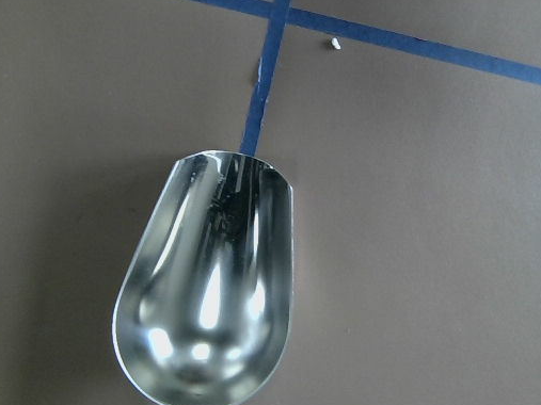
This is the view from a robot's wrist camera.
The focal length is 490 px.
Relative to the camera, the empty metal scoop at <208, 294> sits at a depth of 0.292 m.
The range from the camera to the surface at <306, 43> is 0.305 m.
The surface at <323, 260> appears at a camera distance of 0.316 m.
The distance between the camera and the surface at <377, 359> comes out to 0.321 m.
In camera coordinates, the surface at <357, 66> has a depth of 0.306 m.
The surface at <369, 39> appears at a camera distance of 0.305 m.
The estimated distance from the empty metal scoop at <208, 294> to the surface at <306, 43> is 0.165 m.
